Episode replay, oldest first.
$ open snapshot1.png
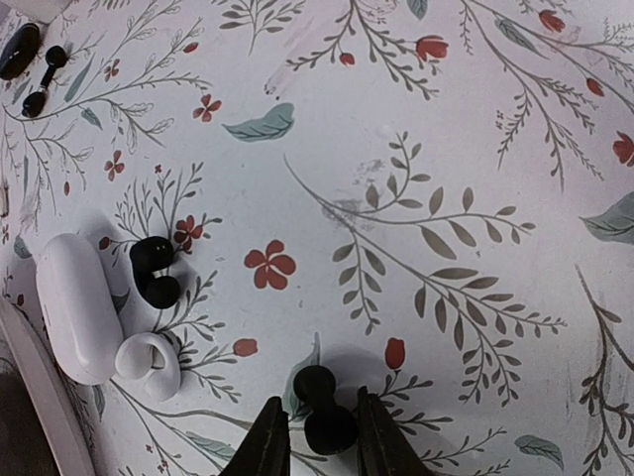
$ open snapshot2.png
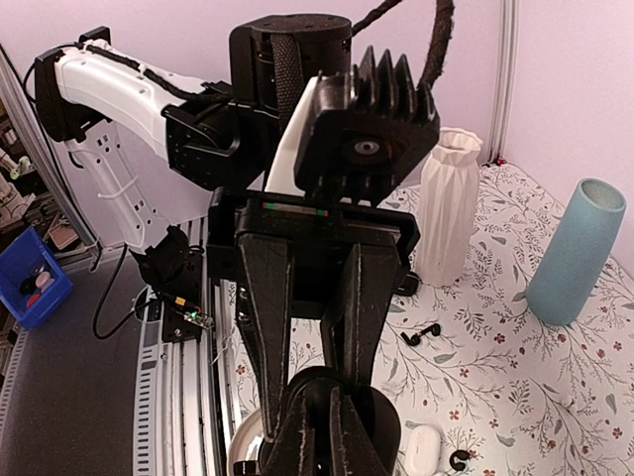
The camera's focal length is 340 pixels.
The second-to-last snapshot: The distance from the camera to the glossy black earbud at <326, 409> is 3.5 in.
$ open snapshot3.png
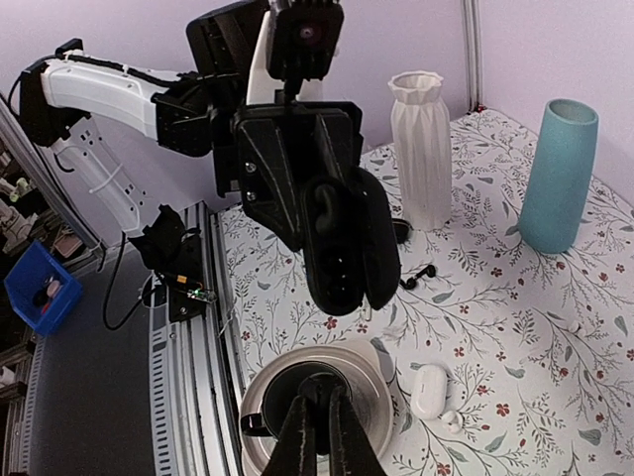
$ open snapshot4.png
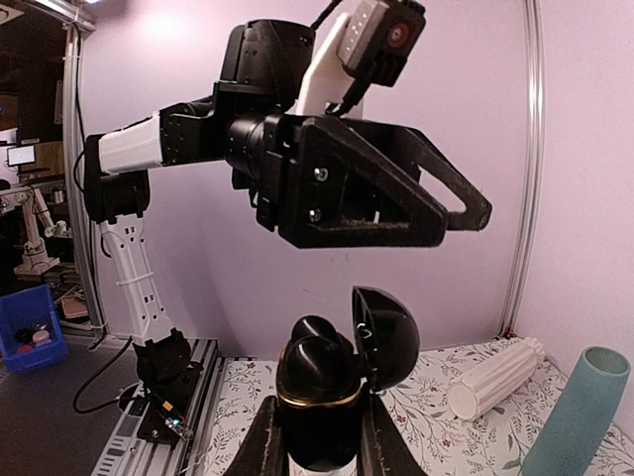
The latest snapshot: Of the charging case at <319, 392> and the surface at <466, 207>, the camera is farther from the surface at <466, 207>.
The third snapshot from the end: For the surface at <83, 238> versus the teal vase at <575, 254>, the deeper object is the surface at <83, 238>.
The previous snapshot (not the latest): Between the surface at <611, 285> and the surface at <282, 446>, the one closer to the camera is the surface at <282, 446>.
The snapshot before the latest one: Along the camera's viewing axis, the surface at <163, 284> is 23.0 in out.
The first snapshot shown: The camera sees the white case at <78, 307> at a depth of 4.2 in.
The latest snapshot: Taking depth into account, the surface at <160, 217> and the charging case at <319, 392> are 26.4 in apart.
